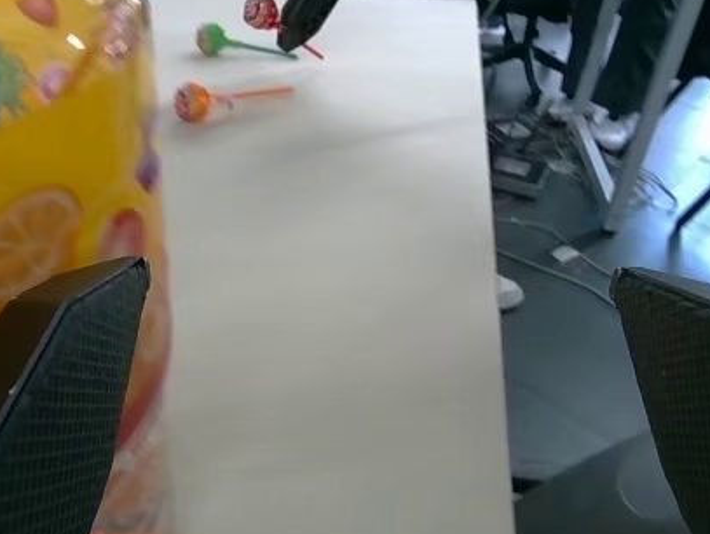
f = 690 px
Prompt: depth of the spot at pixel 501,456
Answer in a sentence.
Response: From the viewpoint of this photo, the spot at pixel 501,456 is 27.1 cm away.

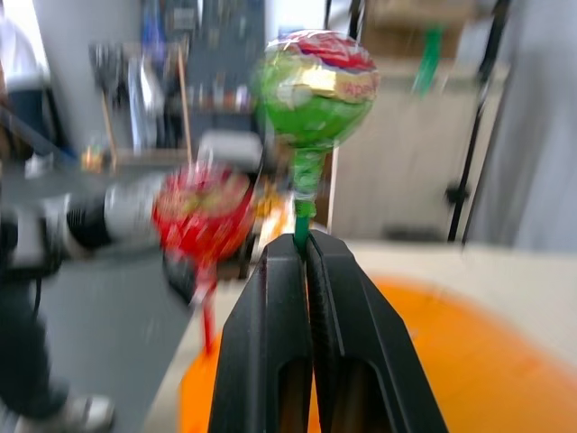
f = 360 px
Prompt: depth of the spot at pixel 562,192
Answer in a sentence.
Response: From the viewpoint of this photo, the spot at pixel 562,192 is 93.5 cm away.

